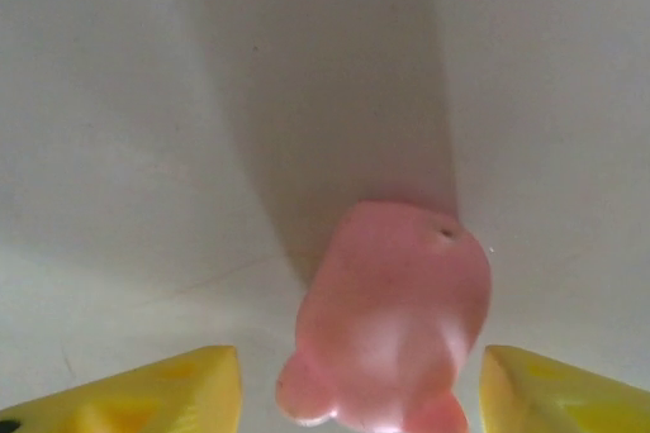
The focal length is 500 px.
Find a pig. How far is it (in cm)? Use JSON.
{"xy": [383, 320], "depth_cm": 8.0}
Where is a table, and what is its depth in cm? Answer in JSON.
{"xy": [142, 80], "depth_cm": 8.7}
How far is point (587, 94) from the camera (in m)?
0.085
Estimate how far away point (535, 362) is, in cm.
8.3
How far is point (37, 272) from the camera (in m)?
0.106
